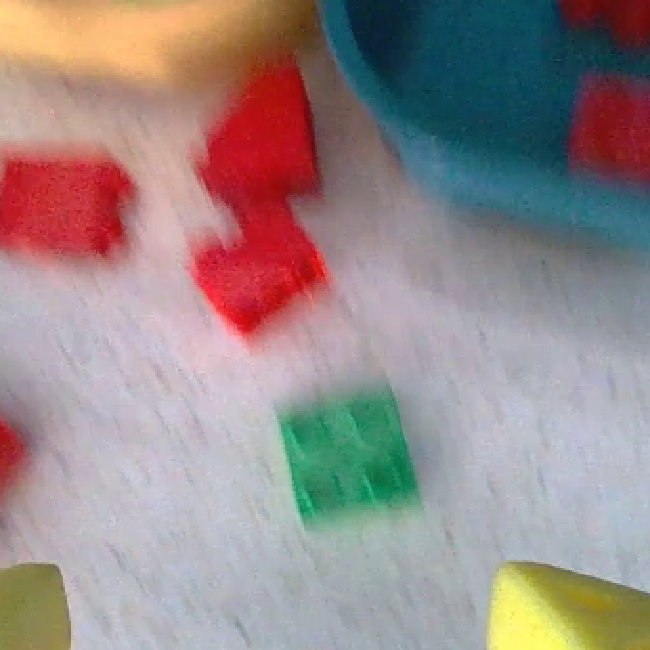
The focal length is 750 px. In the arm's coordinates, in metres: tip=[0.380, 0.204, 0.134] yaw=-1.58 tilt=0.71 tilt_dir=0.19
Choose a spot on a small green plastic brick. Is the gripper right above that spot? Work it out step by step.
Small green plastic brick: at (346, 452)
Where the gripper would land: (348, 546)
Offset right in the image ≈ 0.002 m
Offset up in the image ≈ 0.025 m
Image right, in the arm's axes = (cos(yaw), sin(yaw)) = (cos(-1.58), sin(-1.58)) = (-0.009, -1.000)
Image up, in the arm's axes = (-sin(yaw), cos(yaw)) = (1.000, -0.009)
Move = offset right × image right + offset up × image up = 0.002 × (-0.009, -1.000) + 0.025 × (1.000, -0.009) = (0.025, -0.002) m
Goal = tip + move = (0.380, 0.204) + (0.025, -0.002) = (0.405, 0.202) m
Distance to move = √(0.025² + (-0.002)²) = 0.025 m
Lined up (within 0.02 m)? 0.025 ≥ 0.02, so no
